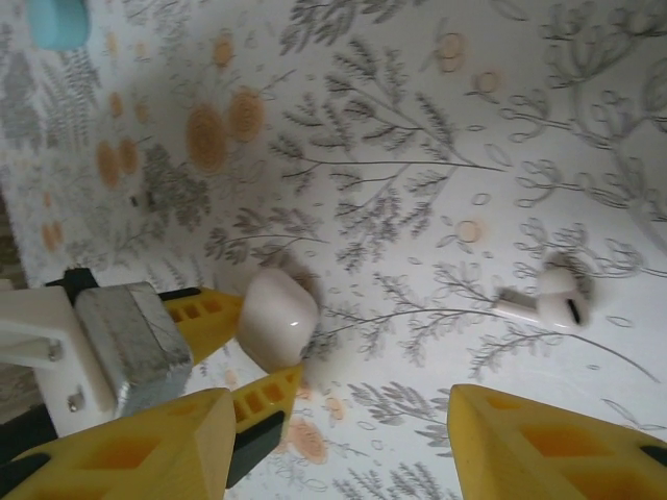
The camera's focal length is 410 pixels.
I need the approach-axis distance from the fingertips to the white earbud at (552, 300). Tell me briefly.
Around 4.5 cm to go.
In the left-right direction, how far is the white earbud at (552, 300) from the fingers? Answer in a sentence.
It's 7.1 cm to the right.
